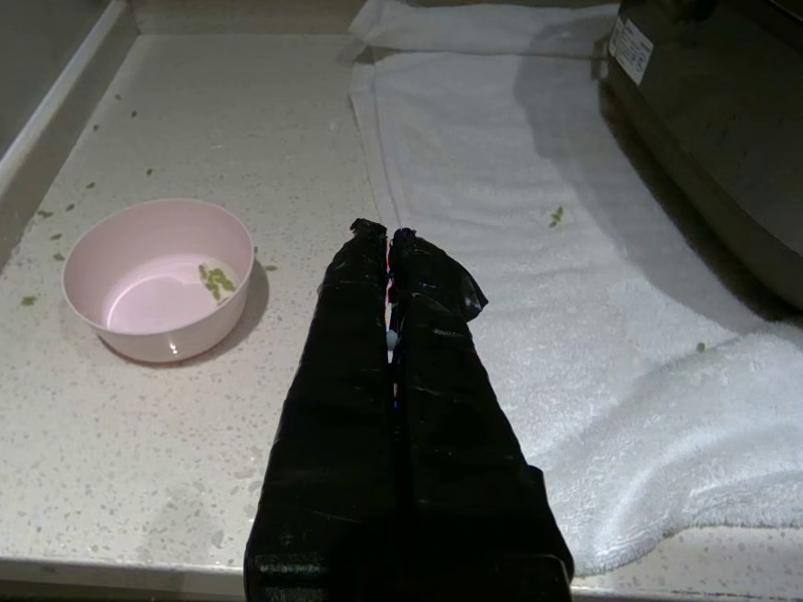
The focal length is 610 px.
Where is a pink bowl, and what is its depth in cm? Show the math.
Position in the image: (150, 261)
Opposite edges: (101, 338), (228, 212)
Size in the image = sqrt((228 - 101)^2 + (338 - 212)^2) = 179 px
True size: about 11.6 cm
Distance = focal length * true size / size in the image = 610 * 11.6 / 179 = 39.5 cm
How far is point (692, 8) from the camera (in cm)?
36.3
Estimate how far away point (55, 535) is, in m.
0.31
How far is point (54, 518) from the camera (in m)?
0.32
